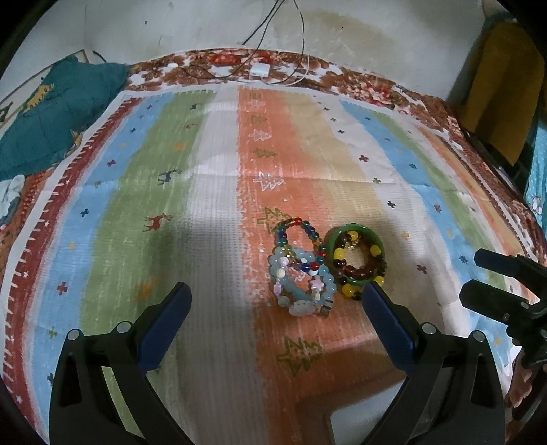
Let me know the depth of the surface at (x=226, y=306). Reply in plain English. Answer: The distance between the lens and the surface at (x=226, y=306) is 18 centimeters.
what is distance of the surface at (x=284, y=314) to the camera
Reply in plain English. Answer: The surface at (x=284, y=314) appears at a camera distance of 18 centimeters.
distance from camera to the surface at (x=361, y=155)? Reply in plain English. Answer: As far as I can tell, the surface at (x=361, y=155) is 38 centimeters from the camera.
